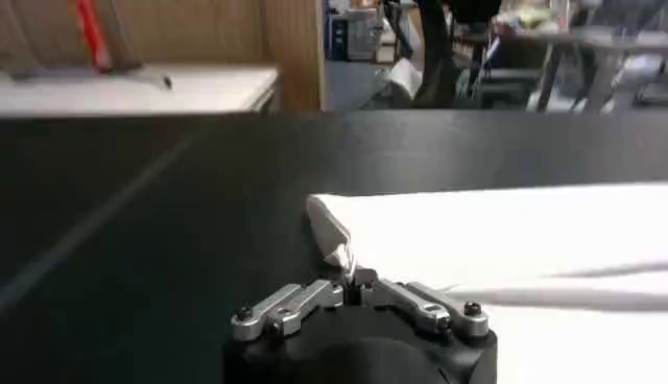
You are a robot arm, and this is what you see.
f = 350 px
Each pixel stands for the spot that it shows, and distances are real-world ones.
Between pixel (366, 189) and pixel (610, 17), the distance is 205.8 cm.
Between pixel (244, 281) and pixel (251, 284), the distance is 0.6 cm.
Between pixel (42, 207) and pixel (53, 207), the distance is 1.1 cm.
